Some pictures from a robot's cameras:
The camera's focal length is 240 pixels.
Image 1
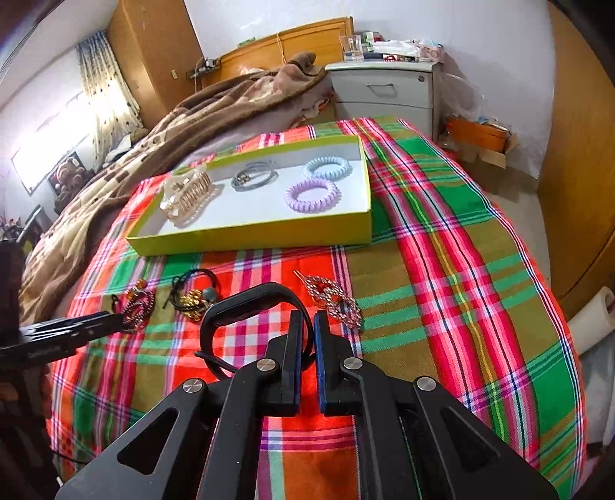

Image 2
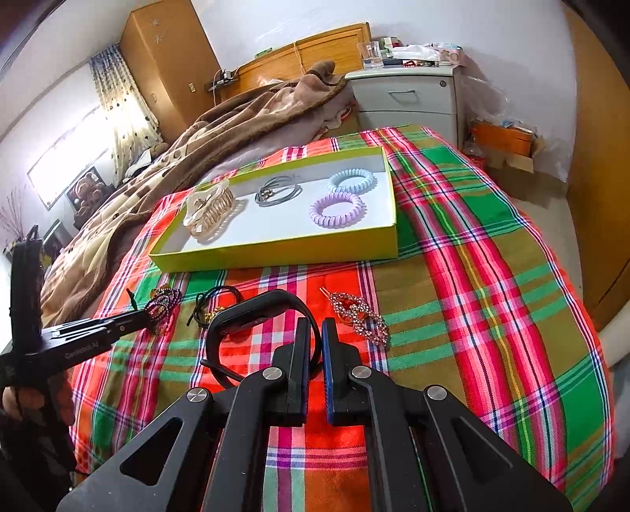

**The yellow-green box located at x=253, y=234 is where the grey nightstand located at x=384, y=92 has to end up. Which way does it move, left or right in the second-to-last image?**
Left.

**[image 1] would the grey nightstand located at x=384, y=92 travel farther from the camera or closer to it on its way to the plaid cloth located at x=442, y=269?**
Closer.

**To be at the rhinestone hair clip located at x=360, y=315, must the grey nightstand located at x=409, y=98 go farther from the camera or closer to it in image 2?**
Closer.

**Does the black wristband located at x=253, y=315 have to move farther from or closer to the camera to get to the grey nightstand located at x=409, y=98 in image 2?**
Farther.

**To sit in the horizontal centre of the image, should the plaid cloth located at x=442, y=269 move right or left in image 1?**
Left.

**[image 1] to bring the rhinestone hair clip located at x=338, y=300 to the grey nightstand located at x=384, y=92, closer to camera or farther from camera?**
Farther.

